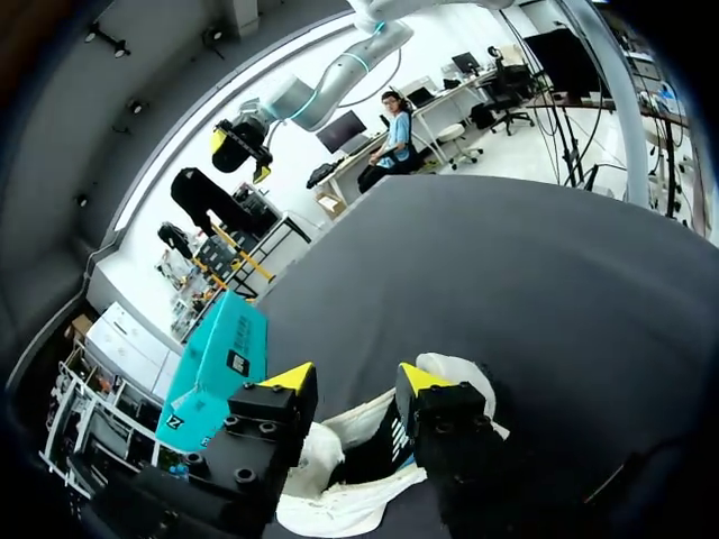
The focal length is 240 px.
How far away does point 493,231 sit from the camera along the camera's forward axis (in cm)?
33.4

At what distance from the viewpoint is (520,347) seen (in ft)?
0.653

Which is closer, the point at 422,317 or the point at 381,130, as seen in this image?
the point at 422,317

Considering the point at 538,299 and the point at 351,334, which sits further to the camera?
the point at 351,334

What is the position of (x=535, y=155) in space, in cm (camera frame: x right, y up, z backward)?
(164.6, 111.2, -152.7)

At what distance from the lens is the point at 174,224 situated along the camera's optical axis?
2544mm

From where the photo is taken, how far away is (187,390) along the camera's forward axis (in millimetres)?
499

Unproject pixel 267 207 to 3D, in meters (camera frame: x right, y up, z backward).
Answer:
(-1.022, 0.779, -2.496)

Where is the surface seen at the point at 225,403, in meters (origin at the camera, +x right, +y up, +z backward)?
(-0.228, -0.221, -0.320)

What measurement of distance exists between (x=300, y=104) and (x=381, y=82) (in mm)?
3215

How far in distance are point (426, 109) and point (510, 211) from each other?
2979 millimetres

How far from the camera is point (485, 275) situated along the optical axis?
0.963ft

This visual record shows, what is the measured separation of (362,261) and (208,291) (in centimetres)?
290.0

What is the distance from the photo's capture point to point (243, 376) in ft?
1.364

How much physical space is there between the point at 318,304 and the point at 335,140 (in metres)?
2.816

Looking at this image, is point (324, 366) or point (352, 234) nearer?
point (324, 366)

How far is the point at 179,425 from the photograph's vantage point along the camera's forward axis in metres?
0.301

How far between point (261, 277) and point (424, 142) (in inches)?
117.93

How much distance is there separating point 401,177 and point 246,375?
2.554 feet

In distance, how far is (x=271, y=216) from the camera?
255.1 centimetres

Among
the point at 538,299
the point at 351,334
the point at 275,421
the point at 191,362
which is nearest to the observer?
the point at 275,421

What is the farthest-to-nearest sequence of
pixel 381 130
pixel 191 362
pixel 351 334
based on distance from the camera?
pixel 381 130
pixel 191 362
pixel 351 334

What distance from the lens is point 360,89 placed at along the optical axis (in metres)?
2.552
